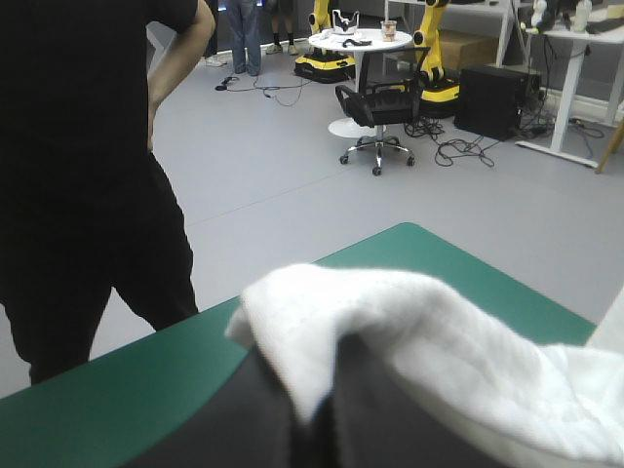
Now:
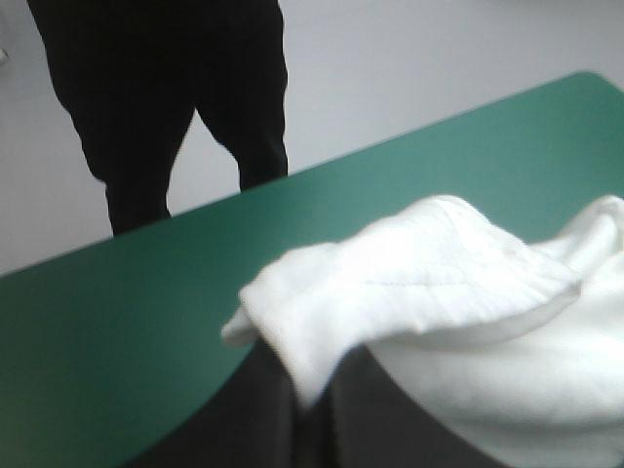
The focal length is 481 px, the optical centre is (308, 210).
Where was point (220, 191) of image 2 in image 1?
hidden
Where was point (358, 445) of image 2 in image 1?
on the gripper
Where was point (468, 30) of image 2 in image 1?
[362, 194]
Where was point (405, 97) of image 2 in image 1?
[316, 253]
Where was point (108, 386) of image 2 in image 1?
out of view
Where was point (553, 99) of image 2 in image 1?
[386, 237]
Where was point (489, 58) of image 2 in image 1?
[382, 213]
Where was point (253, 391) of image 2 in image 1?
on the gripper
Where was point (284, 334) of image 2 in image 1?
on the gripper
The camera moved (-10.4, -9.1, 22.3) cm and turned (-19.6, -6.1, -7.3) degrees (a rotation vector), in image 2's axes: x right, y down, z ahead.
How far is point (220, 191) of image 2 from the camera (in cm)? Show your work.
Match in image 1: hidden, so can't triangulate
Estimated depth ≈ 178.1 cm
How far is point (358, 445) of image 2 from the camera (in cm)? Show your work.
Match in image 1: it moves with the camera, so can't triangulate
Estimated depth ≈ 6.3 cm
